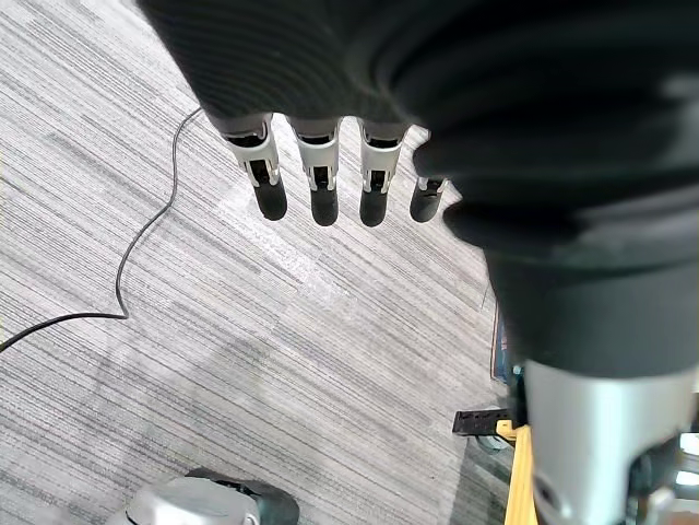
Prompt: Let me check the distance from point x=43, y=432 to point x=463, y=502. Measure in meters.
Response: 0.712

Prompt: i need the depth for point x=150, y=136
Measure in meters.
Response: 0.654

Prompt: So how much further back is point x=463, y=502 than point x=338, y=497, then? Measure in meters.
Response: 0.102

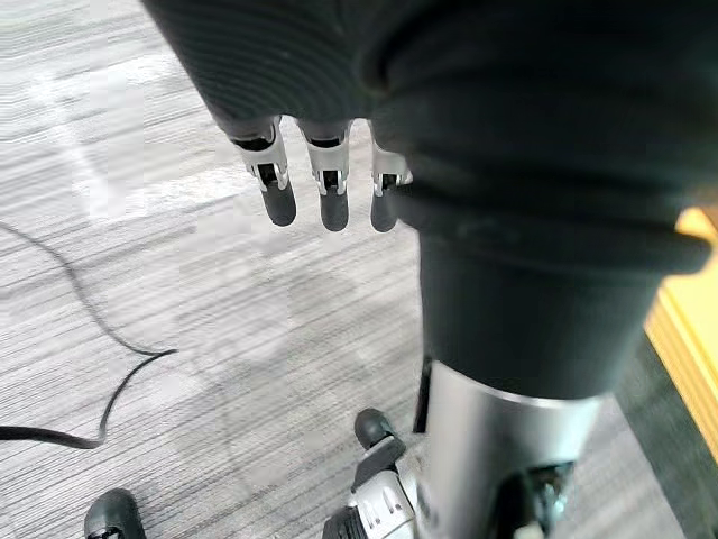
Prompt: Let me check the distance from point x=310, y=519 to point x=360, y=394. Measure in meters.
Response: 0.187

Prompt: i need the depth for point x=577, y=325
Measure in meters.
Response: 0.052

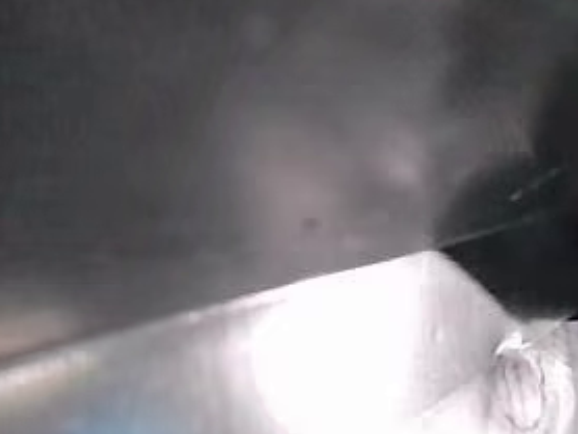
Prompt: Let me check the distance from point x=470, y=127 to point x=483, y=5. Measure in meters.
Response: 0.017

Prompt: i need the depth for point x=497, y=187
Measure in meters.
Response: 0.075

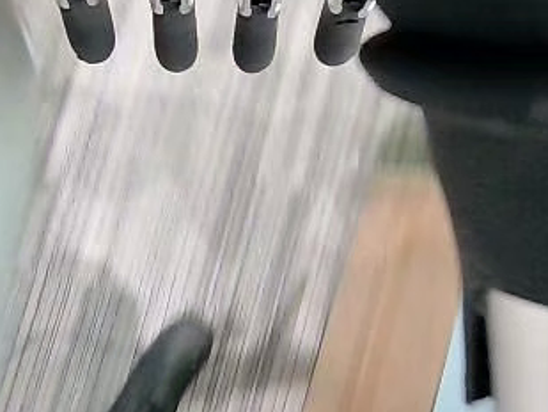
Prompt: Let me check the distance from point x=254, y=222 to point x=314, y=160. Measure in meters.
Response: 0.112

Prompt: i need the depth for point x=254, y=222
Measure in meters.
Response: 0.645

